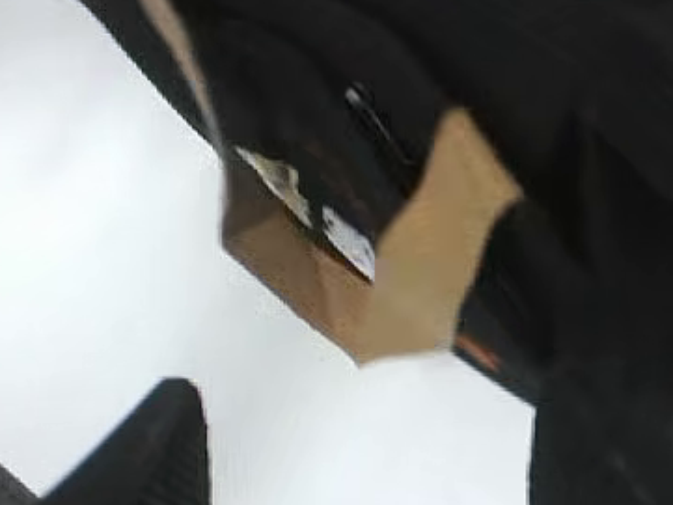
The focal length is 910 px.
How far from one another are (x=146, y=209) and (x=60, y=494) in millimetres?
359

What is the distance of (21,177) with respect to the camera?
1.561 feet

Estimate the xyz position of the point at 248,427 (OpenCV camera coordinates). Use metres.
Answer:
(-0.038, 0.076, 0.397)

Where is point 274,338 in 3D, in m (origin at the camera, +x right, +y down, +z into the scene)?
(-0.027, 0.037, 0.398)

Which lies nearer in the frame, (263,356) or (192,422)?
(192,422)

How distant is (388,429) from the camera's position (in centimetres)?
36.9

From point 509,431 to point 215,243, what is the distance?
0.159 m

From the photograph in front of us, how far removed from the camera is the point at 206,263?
42.0 cm

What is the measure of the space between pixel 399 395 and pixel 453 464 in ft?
0.115

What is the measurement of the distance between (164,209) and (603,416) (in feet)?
1.151

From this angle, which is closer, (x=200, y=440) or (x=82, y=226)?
(x=200, y=440)

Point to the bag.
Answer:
(619, 66)

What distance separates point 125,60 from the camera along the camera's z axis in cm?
45.7

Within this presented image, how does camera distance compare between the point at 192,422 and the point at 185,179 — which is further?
the point at 185,179

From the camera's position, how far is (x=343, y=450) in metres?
0.376

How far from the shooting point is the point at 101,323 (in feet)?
1.442

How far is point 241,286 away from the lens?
40.9 cm

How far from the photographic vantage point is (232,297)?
0.411 m
